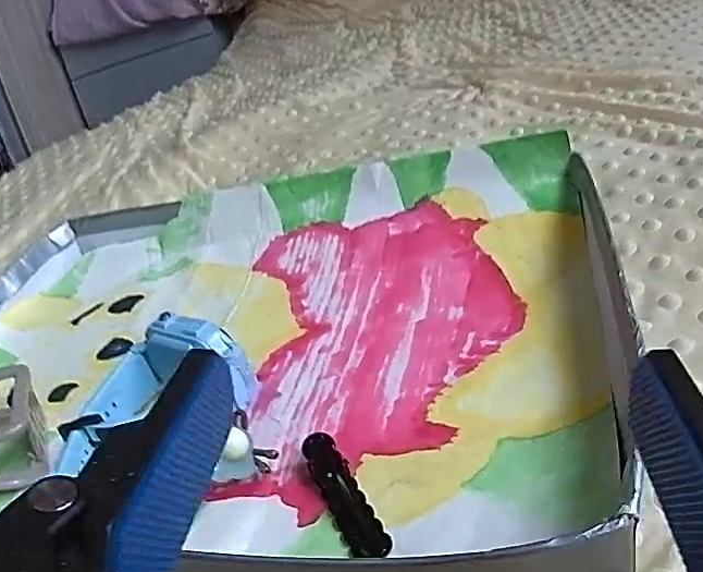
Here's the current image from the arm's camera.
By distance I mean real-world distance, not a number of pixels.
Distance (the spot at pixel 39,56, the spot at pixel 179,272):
130 cm
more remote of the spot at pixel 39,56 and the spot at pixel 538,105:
the spot at pixel 39,56
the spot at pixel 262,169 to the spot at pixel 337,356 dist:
28 cm
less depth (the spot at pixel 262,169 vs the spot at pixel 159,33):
the spot at pixel 262,169
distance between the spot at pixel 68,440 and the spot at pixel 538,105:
42 cm
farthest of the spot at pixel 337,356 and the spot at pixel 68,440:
the spot at pixel 337,356
